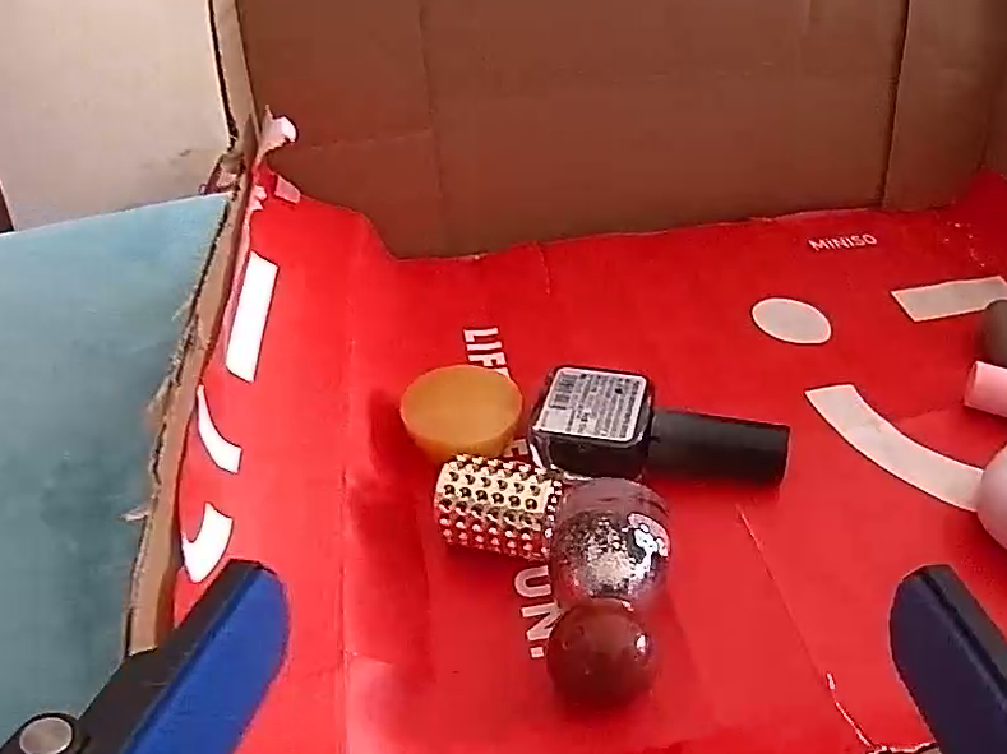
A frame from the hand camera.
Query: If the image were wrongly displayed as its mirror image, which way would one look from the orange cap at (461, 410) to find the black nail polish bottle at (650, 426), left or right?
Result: left
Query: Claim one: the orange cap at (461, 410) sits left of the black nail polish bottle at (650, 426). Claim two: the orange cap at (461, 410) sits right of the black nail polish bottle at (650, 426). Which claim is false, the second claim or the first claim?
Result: the second claim
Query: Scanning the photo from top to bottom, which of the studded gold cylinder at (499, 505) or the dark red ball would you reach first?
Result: the studded gold cylinder
